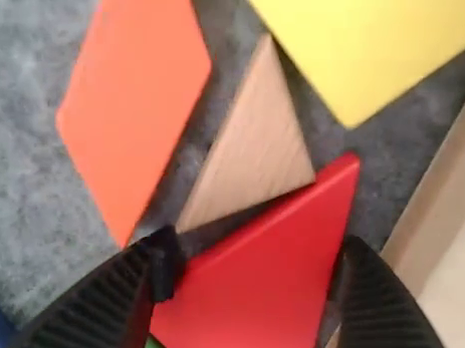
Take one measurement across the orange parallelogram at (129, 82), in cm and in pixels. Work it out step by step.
Physical size ≈ 2.6 cm
Edge pixels: (76, 62), (193, 107)
Apparent size = sqrt((193 - 76)^2 + (107 - 62)^2) = 125 px
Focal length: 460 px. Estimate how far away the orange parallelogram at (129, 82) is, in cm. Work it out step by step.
Distance = focal length * physical size / apparent size = 460 * 2.6 / 125 = 9.6 cm
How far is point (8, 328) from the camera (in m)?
0.13
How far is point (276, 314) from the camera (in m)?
0.12
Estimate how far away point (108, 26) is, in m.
0.09
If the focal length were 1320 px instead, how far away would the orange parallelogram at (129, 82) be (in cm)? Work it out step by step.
Distance = focal length * physical size / apparent size = 1320 * 2.6 / 125 = 27.5 cm
